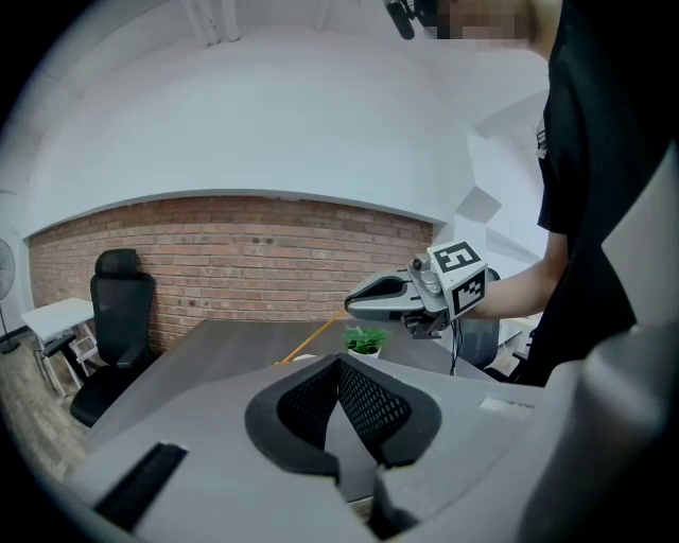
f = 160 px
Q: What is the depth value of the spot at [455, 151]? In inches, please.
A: 30.0 inches
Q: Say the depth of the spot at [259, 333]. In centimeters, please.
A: 69.9 centimeters
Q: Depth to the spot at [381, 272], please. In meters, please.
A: 0.257 meters
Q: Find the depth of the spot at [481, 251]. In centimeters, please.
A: 96.0 centimeters
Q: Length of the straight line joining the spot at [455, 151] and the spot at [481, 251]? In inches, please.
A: 29.0 inches
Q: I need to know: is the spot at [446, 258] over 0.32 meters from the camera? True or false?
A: False
